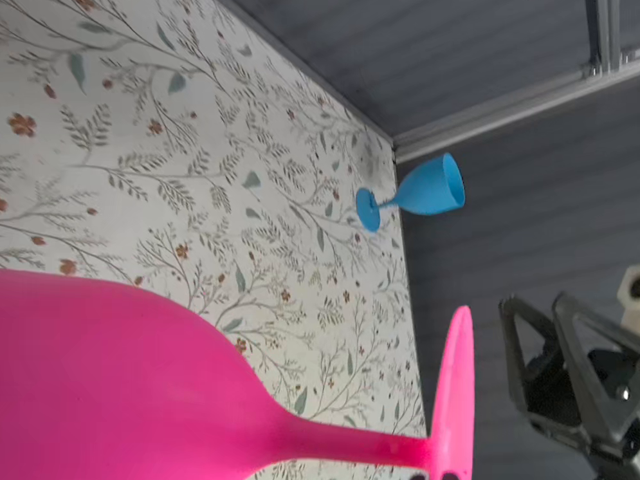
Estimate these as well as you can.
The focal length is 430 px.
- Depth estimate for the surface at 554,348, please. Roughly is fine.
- 29 centimeters
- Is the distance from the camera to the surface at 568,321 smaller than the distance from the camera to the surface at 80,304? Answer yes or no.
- no
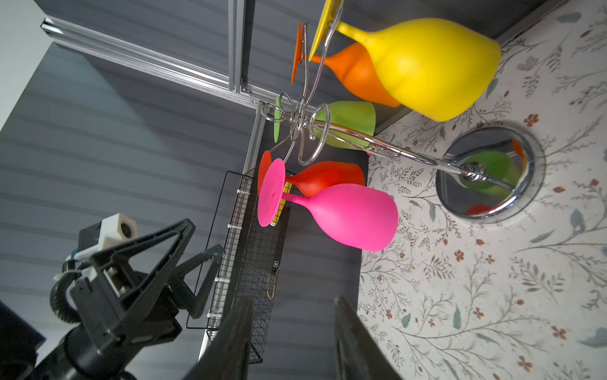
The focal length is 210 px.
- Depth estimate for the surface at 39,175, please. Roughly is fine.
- 49 centimeters
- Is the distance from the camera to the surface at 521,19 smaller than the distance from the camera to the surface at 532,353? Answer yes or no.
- no
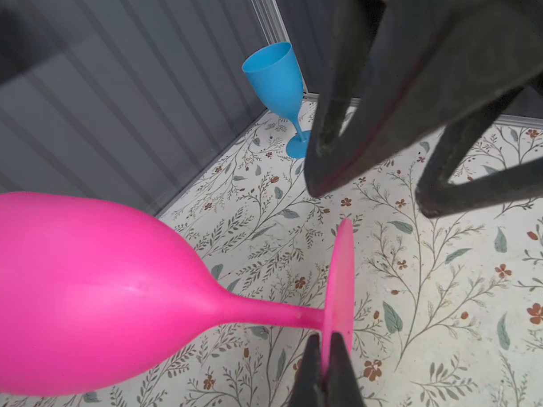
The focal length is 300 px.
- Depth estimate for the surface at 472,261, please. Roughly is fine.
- 30 centimeters
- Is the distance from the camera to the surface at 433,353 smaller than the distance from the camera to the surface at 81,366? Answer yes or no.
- no
